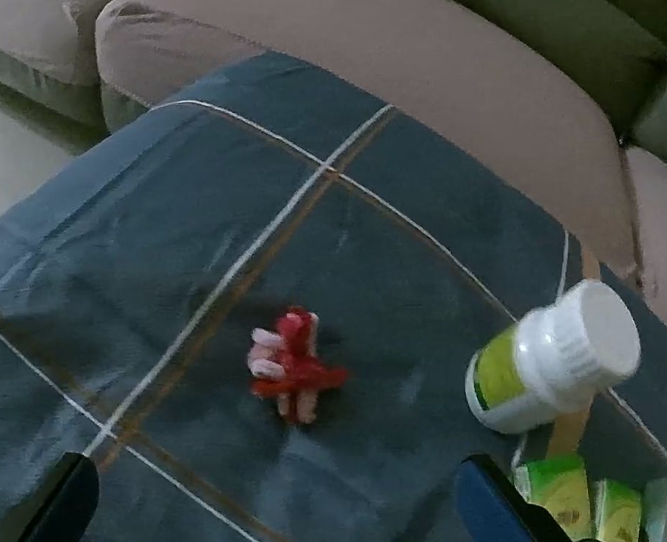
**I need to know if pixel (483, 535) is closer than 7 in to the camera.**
Yes.

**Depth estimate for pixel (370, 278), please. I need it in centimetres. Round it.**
About 25 cm from the camera.

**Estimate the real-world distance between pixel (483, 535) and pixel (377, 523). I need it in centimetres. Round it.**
~11 cm

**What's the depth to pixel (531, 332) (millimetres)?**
200 mm from the camera.

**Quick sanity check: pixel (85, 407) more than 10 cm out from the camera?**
Yes.

